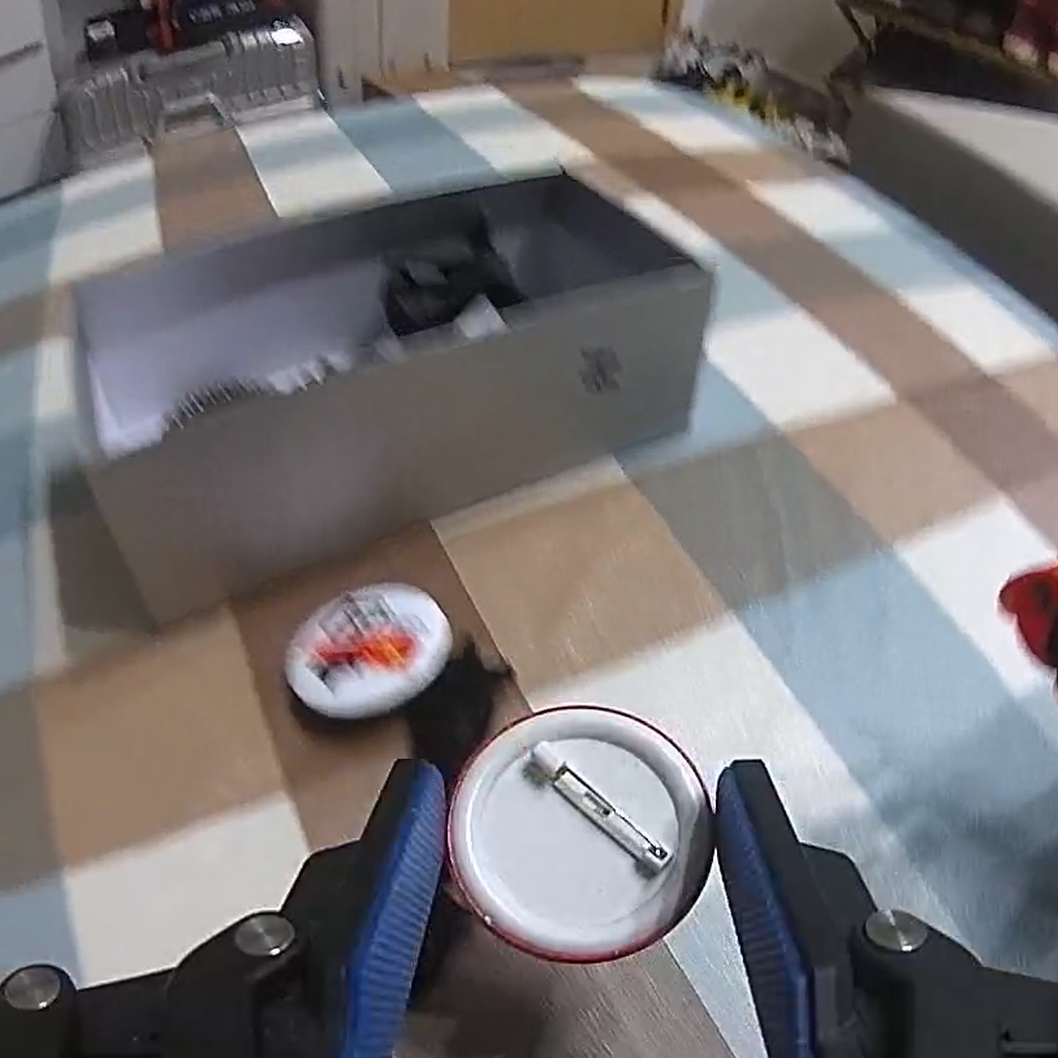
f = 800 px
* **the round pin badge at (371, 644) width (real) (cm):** 4
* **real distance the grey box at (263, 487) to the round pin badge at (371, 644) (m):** 0.05
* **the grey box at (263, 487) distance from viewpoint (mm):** 188
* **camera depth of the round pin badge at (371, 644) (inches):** 8
